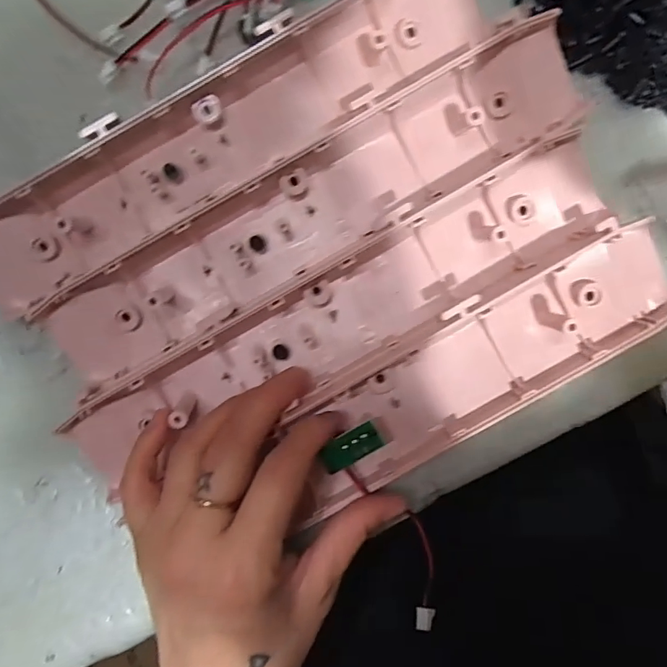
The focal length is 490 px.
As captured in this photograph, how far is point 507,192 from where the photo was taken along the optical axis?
0.234 meters

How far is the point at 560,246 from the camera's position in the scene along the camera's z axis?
0.235 m

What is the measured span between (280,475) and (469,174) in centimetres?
16.9

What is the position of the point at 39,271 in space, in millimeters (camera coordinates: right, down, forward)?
(-145, -30, 241)

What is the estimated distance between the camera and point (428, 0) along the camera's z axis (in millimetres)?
235

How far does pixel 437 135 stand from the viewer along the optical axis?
0.241 m

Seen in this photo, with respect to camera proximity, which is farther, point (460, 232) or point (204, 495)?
point (460, 232)

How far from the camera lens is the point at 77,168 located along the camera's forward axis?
23.4 centimetres

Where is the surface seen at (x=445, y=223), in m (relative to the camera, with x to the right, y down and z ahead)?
(0.055, -0.054, 0.239)

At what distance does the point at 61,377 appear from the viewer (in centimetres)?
25.3

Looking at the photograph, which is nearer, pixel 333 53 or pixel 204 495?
pixel 204 495

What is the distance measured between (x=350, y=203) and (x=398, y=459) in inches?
5.02

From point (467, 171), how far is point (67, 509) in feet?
0.862

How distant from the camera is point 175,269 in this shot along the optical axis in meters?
0.238

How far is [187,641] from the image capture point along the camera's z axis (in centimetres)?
18.4

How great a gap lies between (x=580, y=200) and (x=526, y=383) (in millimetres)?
91

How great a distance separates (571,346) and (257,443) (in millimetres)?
153

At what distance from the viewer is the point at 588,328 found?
0.233 meters

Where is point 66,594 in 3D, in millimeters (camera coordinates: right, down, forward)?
(-136, 133, 248)

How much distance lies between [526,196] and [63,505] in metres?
0.275

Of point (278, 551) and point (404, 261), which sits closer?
point (278, 551)
